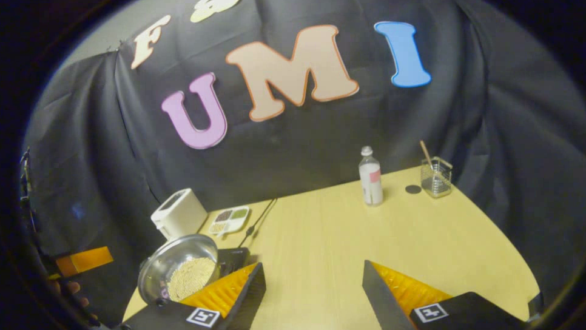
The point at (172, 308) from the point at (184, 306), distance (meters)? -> 0.007
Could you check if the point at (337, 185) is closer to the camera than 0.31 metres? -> No.
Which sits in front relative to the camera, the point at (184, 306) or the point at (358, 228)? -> point at (184, 306)
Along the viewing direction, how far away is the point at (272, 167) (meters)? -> 0.716
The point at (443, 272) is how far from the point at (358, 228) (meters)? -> 0.266
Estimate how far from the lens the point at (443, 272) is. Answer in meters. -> 0.251
